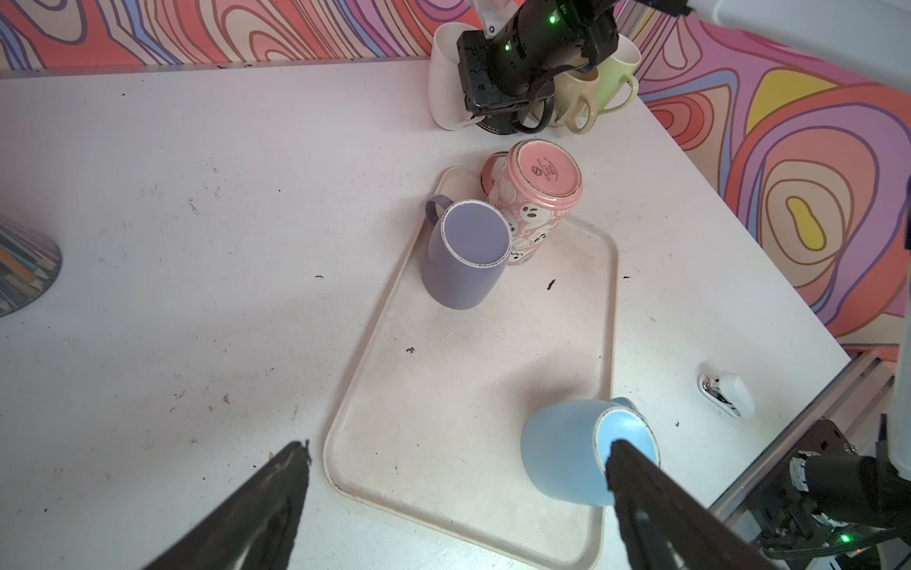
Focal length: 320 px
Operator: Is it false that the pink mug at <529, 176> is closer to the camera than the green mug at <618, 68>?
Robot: No.
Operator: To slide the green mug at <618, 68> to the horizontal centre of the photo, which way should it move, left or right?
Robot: Left.
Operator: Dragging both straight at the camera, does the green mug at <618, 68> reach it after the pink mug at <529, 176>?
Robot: Yes.
